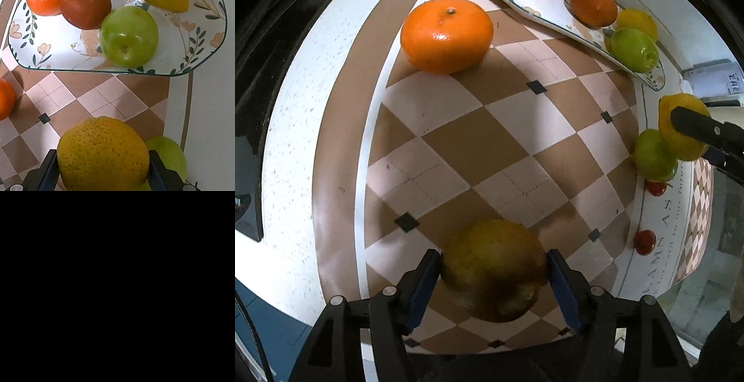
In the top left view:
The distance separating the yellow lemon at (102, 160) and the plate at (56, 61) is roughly 150 millimeters.
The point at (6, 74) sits 247 millimeters from the camera.
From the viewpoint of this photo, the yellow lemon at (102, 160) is 86 millimeters away.
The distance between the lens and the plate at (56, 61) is 201 millimeters.
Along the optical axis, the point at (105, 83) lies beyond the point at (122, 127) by 104 millimeters.
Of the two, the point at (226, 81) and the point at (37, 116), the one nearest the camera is the point at (226, 81).
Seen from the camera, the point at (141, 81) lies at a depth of 193 millimeters.
